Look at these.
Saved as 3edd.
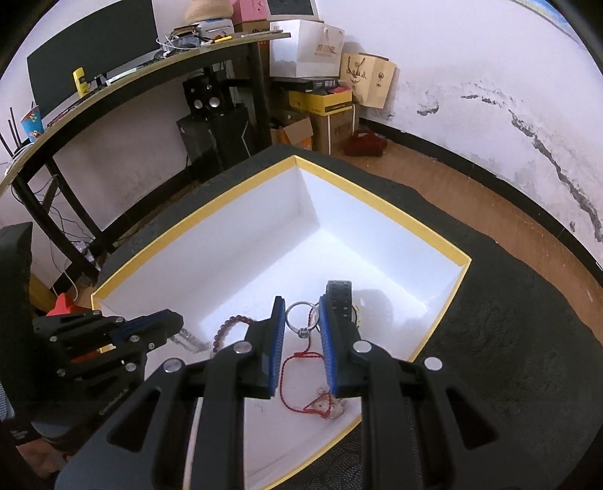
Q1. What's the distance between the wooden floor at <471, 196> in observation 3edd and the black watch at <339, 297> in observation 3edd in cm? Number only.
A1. 128.2

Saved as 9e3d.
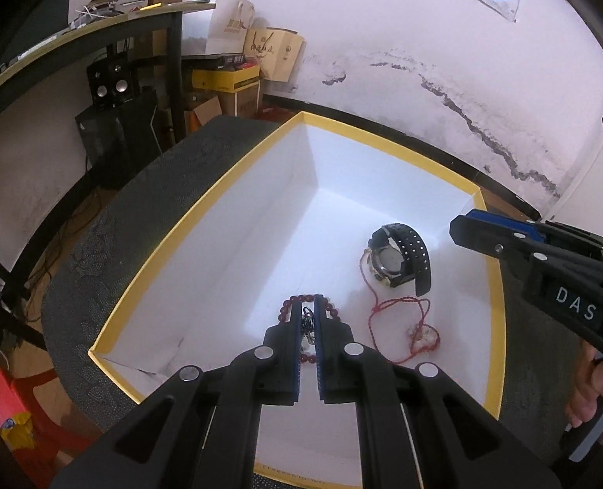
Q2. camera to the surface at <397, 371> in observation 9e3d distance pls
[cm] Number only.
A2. 6.9

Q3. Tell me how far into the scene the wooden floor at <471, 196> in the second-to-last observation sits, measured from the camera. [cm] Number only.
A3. 103.3

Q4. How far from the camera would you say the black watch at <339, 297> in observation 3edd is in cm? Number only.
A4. 20.9

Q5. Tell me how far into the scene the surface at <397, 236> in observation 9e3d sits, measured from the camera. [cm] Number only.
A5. 22.4

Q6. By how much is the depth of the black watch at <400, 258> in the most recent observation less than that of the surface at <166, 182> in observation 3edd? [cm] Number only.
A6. 88.9

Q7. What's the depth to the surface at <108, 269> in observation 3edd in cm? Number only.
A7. 32.5

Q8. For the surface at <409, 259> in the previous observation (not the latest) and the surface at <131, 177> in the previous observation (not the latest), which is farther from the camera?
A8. surface at <131, 177> in the previous observation (not the latest)

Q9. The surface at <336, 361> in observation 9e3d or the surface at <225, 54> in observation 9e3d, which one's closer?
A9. surface at <336, 361> in observation 9e3d

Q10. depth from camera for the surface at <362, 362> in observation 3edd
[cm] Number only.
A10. 7.2

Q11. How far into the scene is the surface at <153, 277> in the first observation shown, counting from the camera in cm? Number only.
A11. 22.6

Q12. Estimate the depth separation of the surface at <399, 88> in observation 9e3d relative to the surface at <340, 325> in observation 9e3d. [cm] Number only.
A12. 104.1

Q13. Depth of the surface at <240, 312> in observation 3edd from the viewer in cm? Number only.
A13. 26.8

